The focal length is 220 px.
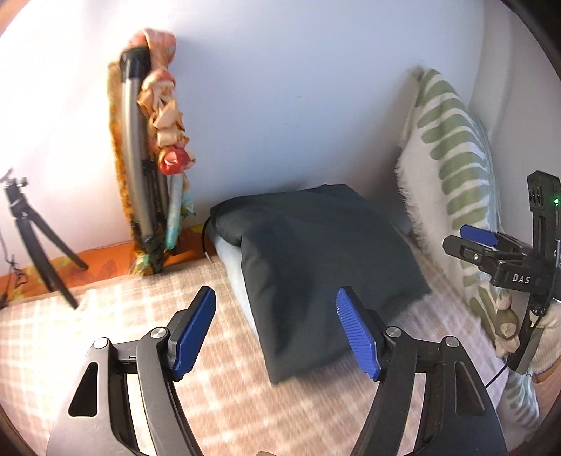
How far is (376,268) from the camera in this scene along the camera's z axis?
266 millimetres

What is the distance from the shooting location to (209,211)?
0.353 m

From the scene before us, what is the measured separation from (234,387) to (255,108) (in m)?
0.367

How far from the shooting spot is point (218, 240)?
0.330 meters

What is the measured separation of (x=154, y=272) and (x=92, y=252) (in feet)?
0.507

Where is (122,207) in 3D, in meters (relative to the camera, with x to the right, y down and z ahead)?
(-0.241, -0.040, 0.272)

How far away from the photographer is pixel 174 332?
2.82 inches

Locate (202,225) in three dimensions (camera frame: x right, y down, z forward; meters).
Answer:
(-0.134, -0.014, 0.370)

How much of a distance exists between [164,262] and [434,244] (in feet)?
1.853

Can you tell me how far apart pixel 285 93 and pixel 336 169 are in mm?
209

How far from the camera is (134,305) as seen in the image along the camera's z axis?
0.243m

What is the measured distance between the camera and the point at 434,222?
1.332ft

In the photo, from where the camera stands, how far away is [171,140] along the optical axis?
20.0cm

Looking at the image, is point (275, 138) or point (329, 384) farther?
point (275, 138)

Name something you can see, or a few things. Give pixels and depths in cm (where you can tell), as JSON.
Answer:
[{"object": "dark grey pants", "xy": [315, 259], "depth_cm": 26.3}, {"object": "tripod", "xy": [31, 241]}]

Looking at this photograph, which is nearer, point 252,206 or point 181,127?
point 181,127

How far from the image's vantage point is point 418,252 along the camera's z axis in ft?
1.422

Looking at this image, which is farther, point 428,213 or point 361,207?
point 428,213
